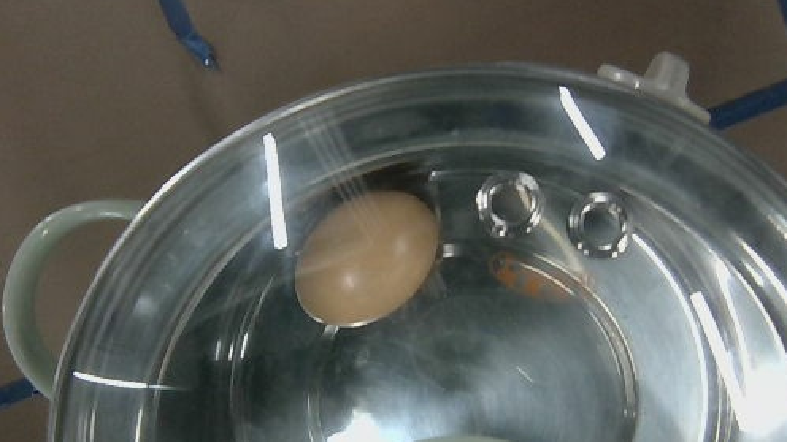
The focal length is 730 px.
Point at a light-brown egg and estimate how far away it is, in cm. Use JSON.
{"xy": [367, 259], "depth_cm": 26.0}
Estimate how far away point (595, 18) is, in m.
0.304
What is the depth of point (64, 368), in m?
0.218
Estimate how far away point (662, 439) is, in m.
0.281
